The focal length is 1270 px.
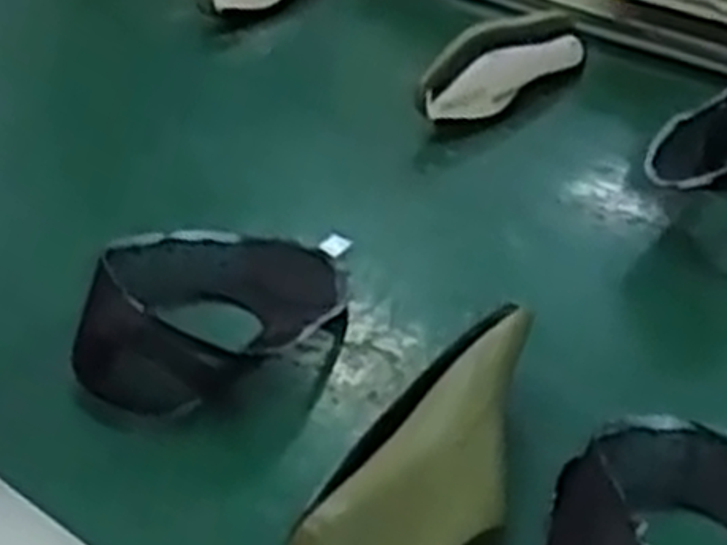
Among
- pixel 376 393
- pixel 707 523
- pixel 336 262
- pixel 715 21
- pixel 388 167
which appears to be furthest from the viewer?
pixel 715 21

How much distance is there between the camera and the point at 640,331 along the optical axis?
93.2cm

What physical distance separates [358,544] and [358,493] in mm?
29

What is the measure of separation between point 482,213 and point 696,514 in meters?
0.366

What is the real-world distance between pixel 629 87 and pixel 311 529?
0.698 m

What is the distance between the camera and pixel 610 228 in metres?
1.056

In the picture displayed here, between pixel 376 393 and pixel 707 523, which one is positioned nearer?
pixel 707 523

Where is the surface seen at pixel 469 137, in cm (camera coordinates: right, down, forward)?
(9.5, -12.2, 117.3)

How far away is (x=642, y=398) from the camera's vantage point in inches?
33.87

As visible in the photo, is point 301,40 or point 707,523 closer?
point 707,523

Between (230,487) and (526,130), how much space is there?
53.0cm

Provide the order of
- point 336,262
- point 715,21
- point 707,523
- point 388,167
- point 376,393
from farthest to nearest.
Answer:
point 715,21, point 388,167, point 336,262, point 376,393, point 707,523

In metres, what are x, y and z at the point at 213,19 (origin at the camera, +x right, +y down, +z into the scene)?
(-0.159, -0.266, 1.342)

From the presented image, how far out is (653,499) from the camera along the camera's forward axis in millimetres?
766

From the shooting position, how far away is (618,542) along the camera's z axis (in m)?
0.661

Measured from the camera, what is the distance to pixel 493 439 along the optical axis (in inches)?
29.43

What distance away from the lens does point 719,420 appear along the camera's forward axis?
33.16 inches

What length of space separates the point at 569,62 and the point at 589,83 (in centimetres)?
2.8

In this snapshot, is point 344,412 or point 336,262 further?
point 336,262

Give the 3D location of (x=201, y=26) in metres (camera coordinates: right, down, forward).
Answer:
(-0.171, -0.261, 1.346)

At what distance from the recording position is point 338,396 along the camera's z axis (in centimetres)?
84.4

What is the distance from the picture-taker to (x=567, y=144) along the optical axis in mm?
1158

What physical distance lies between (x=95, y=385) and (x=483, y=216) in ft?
1.257
